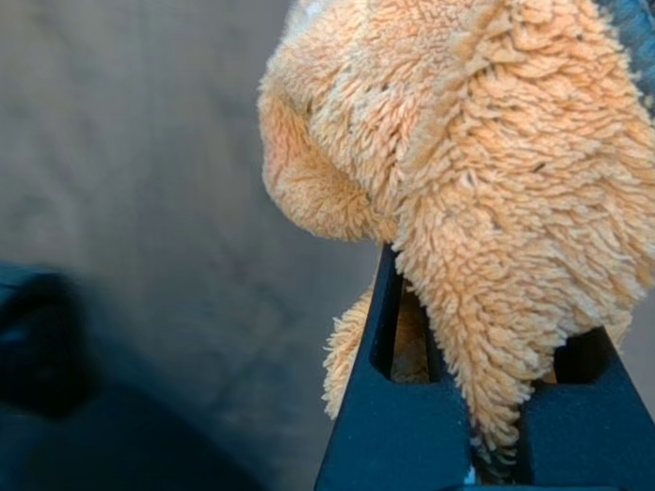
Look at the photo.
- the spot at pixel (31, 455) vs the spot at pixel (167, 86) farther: the spot at pixel (167, 86)
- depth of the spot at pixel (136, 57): 458mm
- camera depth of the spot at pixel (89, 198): 517mm
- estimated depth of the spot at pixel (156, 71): 458mm
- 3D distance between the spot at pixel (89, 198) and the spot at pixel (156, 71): 126mm
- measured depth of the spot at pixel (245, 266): 507mm
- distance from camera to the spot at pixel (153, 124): 476mm
